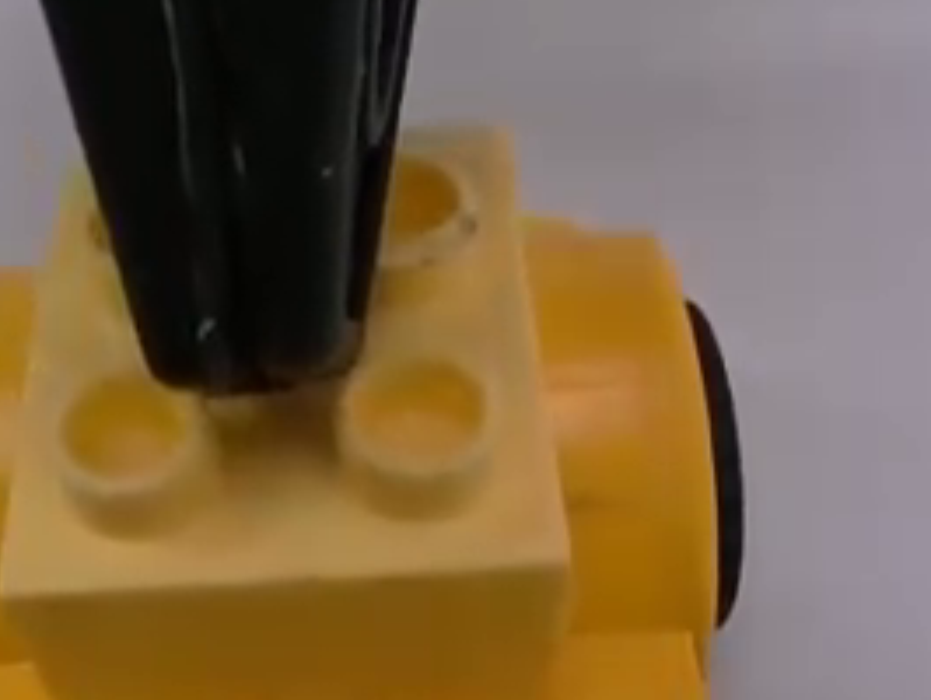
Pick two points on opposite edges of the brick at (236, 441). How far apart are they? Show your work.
Physical span ≈ 3.3 cm
Opposite edges: (14, 459), (552, 417)
Span in pixels = √((552 - 14)² + (459 - 417)²) = 540 px
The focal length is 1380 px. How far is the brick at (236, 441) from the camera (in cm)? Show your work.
Distance from the camera = focal length · physical span / span in pixels = 1380 · 3.3 / 540 = 8.4 cm
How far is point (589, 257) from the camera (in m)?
0.104
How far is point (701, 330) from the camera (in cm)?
10.5
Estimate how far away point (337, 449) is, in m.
0.083
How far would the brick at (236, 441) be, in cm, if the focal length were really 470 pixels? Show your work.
Distance from the camera = focal length · physical span / span in pixels = 470 · 3.3 / 540 = 2.9 cm
